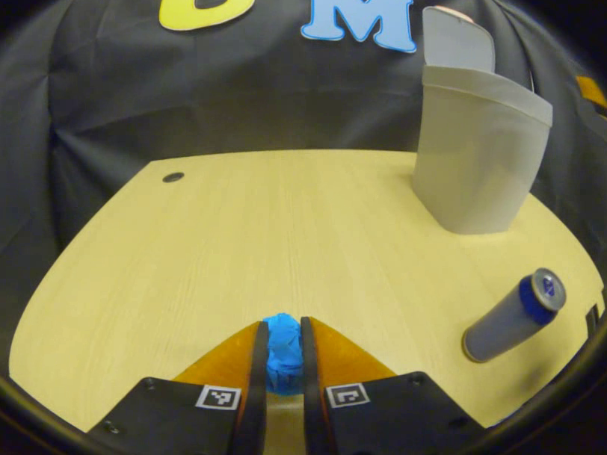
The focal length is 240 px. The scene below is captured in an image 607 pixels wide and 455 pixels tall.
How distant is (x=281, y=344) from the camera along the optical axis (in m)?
0.110

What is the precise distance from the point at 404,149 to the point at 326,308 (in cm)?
62.9

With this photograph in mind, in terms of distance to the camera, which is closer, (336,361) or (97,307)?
(336,361)

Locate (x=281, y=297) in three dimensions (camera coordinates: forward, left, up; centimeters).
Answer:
(29.2, 2.7, -10.2)

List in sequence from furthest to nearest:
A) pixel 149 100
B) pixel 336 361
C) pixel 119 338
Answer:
pixel 149 100, pixel 119 338, pixel 336 361

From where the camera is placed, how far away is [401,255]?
14.00 inches

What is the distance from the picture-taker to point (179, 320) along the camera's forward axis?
253mm

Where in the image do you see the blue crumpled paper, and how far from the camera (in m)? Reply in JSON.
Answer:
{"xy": [282, 354], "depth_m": 0.103}

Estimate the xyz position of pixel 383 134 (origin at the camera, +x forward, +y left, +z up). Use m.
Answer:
(0.668, -0.256, 0.327)

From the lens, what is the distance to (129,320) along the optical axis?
239mm

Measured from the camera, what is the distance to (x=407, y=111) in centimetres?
58.2

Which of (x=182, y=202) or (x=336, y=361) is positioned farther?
(x=182, y=202)

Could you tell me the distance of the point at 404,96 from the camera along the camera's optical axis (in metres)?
0.550

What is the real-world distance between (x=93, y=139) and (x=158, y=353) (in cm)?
84.5

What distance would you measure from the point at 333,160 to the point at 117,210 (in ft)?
1.908

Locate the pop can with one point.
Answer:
[512, 314]

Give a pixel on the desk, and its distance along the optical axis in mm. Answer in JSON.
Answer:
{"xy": [221, 243], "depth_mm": 376}

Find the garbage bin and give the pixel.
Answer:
(480, 161)

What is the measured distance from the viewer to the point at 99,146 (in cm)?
57.0

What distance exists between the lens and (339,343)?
0.345 ft

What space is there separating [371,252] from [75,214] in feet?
3.873
